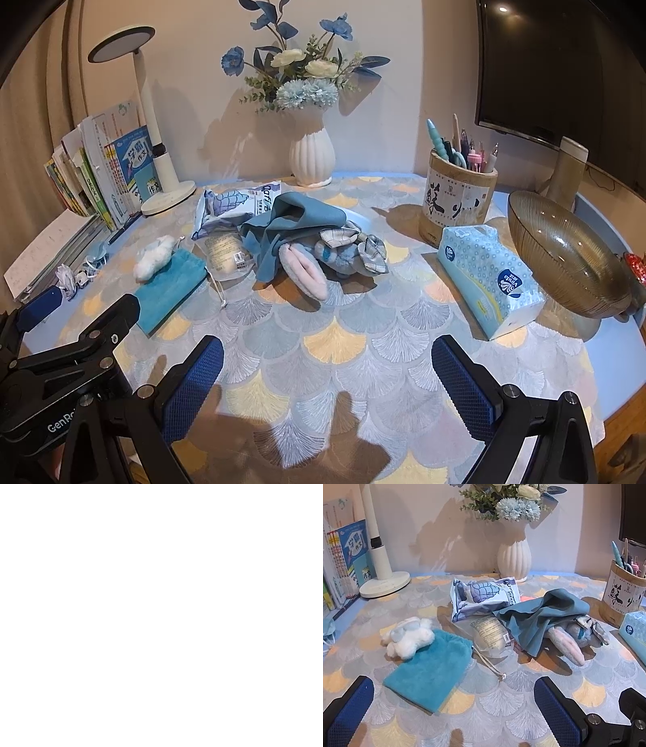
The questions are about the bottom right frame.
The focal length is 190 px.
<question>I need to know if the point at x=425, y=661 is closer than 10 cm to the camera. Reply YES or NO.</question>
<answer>NO</answer>
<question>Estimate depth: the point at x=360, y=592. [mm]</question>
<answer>Looks like 448 mm.</answer>
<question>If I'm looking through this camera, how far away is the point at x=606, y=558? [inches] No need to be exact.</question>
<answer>The depth is 22 in.</answer>
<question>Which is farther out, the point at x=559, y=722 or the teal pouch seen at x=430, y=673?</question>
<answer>The teal pouch seen at x=430, y=673 is more distant.</answer>
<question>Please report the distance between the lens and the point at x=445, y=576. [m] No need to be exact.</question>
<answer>Estimated at 0.54 m.</answer>
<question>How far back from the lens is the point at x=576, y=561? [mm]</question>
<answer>About 571 mm from the camera.</answer>
